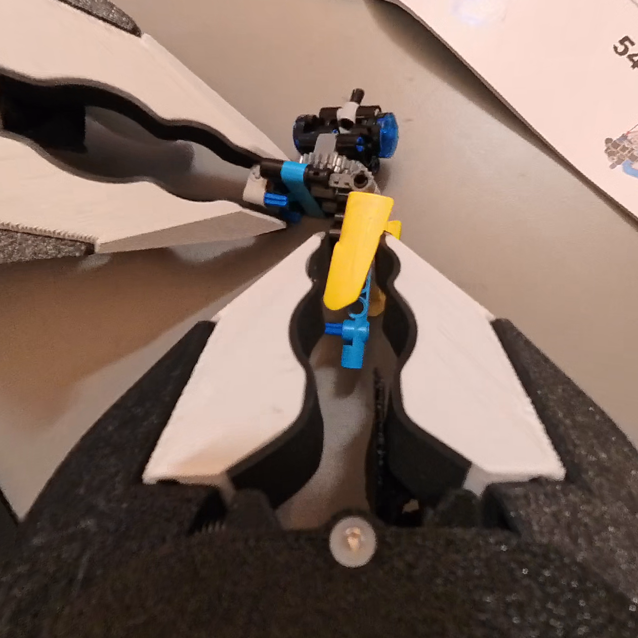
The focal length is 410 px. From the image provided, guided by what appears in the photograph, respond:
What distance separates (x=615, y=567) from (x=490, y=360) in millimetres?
38

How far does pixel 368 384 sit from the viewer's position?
0.554 ft

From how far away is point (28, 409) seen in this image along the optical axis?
213mm

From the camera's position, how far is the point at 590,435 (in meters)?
0.066

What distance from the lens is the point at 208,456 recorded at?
0.070 m

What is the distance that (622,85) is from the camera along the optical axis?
0.438 ft

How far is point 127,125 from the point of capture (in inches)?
6.34

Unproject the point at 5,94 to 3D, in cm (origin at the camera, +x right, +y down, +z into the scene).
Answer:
(-9.2, -6.8, 12.6)

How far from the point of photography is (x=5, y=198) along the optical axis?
0.384ft

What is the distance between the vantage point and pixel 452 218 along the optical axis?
0.514 ft

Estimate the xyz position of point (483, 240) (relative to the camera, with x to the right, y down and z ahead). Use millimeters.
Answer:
(66, -32, 154)

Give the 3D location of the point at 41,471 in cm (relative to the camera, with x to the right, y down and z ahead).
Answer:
(-12.6, 6.8, 21.1)

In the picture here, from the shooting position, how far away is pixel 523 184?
149 mm

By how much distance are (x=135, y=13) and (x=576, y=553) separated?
0.256m
